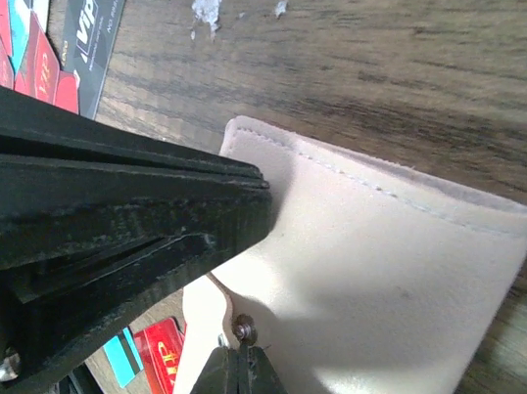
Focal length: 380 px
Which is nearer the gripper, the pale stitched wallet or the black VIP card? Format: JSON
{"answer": "pale stitched wallet"}
